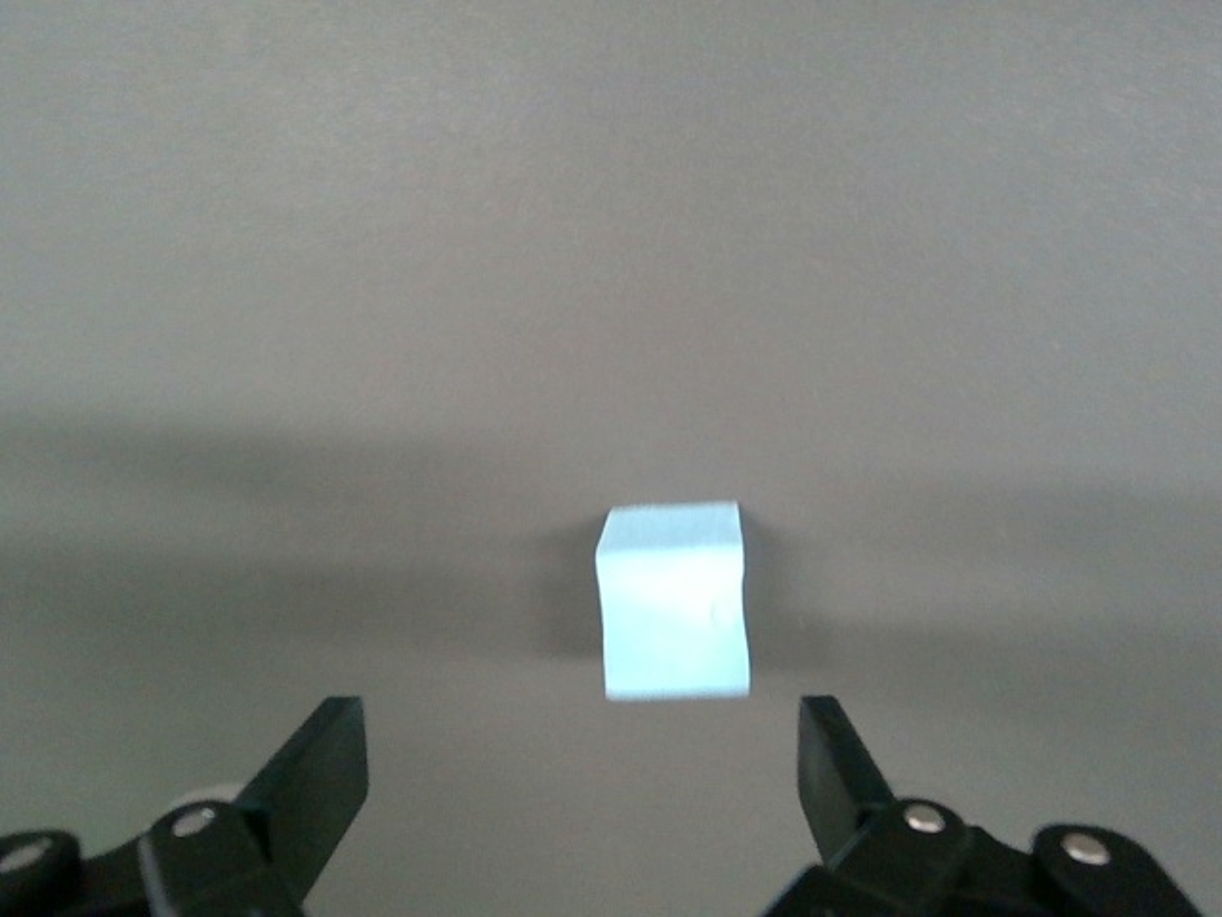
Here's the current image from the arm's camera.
The physical width of the blue block comes out to 5 centimeters.
From the lens, the blue block is about 28 centimeters away.
The physical length of the blue block comes to roughly 8 centimeters.
